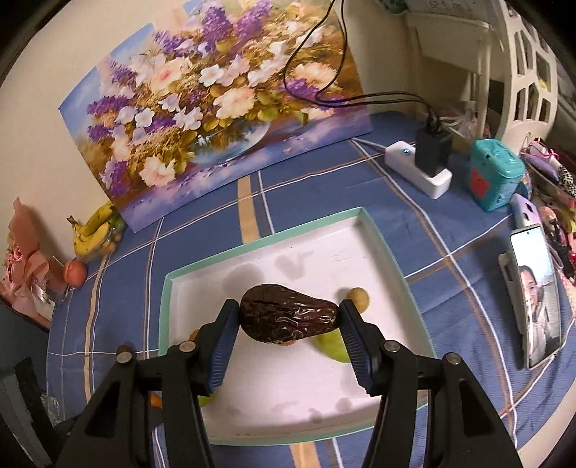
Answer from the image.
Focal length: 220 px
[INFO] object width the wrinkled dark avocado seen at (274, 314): 28 millimetres
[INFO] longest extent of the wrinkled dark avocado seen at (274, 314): 51 millimetres
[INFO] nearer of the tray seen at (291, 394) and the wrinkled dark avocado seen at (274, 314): the wrinkled dark avocado
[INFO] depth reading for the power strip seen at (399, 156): 295 millimetres
